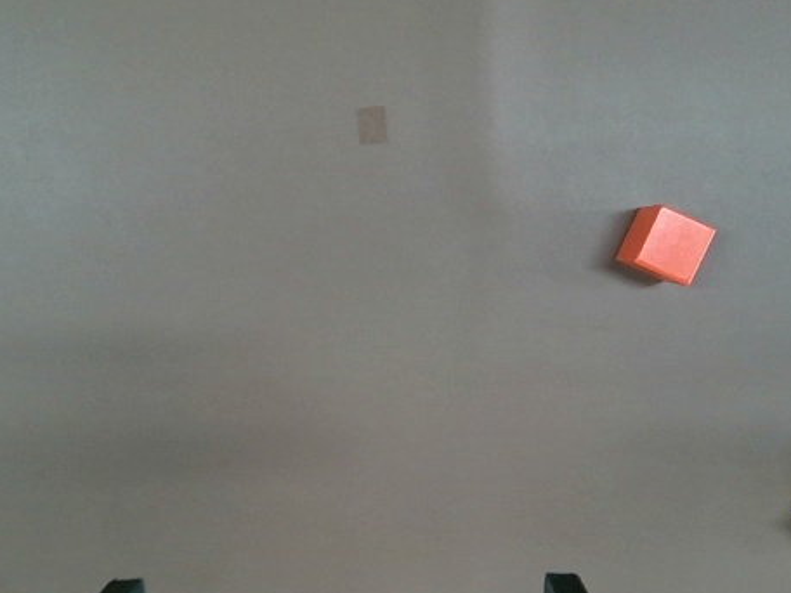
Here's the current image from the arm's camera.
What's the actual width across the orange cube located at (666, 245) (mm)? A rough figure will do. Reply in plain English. Close to 60 millimetres.
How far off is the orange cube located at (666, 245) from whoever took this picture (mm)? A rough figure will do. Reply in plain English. The camera is 524 millimetres from the orange cube located at (666, 245).
